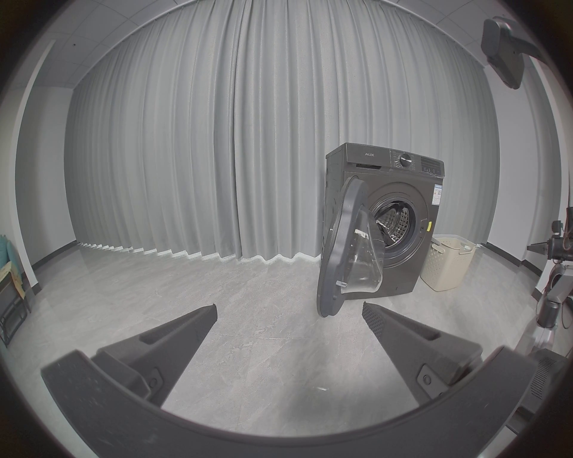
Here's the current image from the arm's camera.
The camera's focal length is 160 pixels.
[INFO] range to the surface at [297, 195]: 1192 mm.
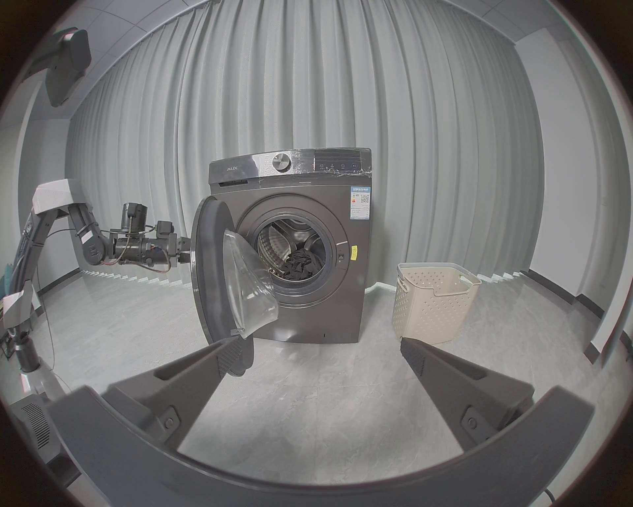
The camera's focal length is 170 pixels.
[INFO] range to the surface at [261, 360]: 692 mm.
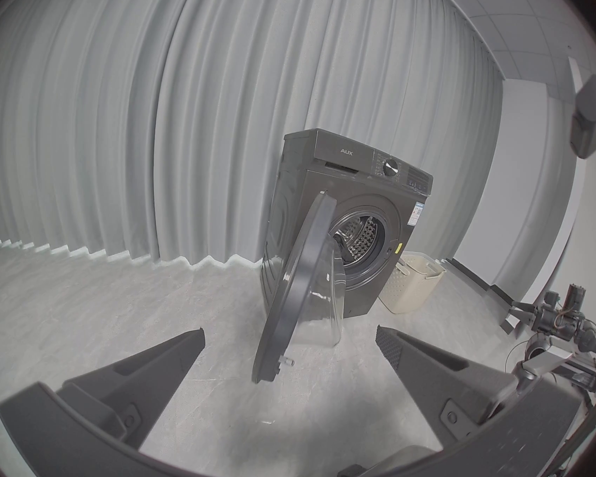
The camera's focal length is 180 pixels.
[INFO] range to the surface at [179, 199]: 901 mm.
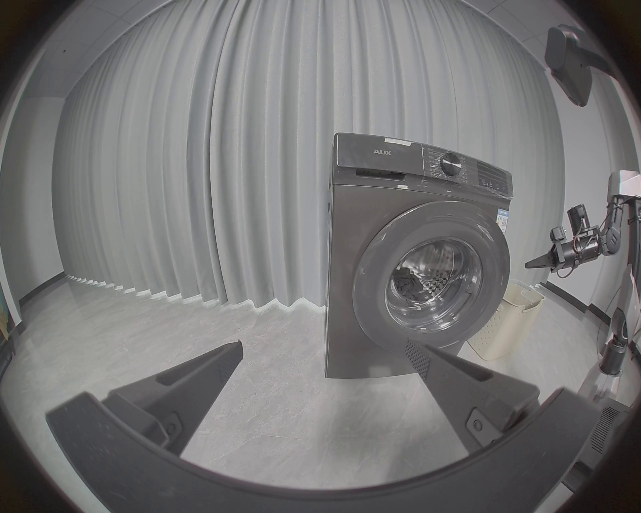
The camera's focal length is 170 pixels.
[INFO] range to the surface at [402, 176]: 368 mm.
